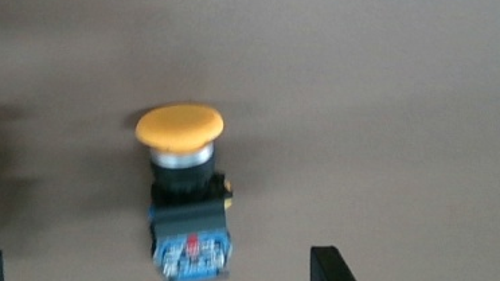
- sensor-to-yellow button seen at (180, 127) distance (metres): 0.236
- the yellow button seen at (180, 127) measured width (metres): 0.039
